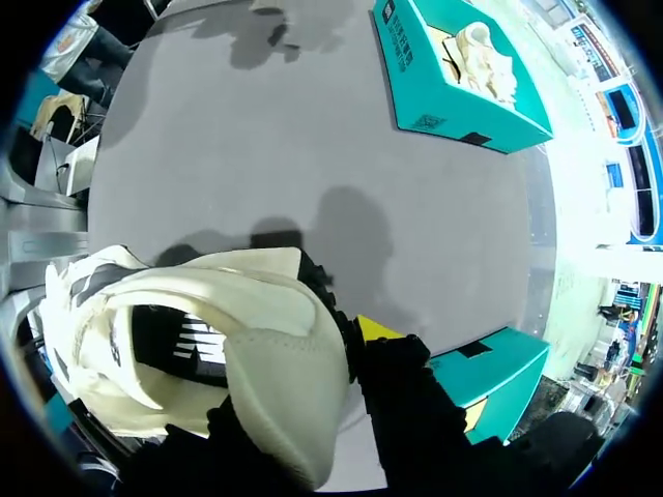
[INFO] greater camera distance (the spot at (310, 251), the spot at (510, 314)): spot at (510, 314)
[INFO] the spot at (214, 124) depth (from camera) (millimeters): 270
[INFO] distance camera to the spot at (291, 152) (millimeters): 290
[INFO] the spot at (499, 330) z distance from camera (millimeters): 355
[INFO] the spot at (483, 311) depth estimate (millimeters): 347
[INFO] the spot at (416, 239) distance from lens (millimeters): 321
